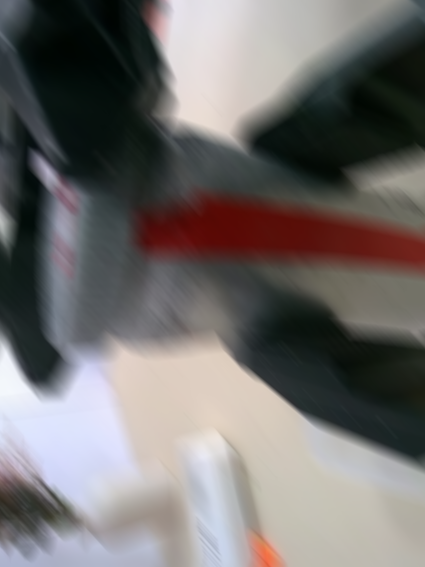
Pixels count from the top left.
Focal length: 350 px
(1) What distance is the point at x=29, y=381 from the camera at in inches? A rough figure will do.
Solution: 3 in
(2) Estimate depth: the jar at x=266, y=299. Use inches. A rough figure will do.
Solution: 3 in
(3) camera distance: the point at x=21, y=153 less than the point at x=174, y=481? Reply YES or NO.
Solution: YES
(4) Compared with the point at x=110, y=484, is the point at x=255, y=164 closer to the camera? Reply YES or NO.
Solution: YES
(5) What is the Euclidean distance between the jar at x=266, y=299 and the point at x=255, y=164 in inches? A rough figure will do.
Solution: 1 in
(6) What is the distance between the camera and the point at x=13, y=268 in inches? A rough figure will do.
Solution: 4 in
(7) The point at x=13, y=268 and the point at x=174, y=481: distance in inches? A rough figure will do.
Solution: 20 in
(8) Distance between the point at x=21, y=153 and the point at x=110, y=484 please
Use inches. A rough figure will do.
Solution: 20 in
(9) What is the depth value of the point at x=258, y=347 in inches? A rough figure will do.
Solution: 3 in
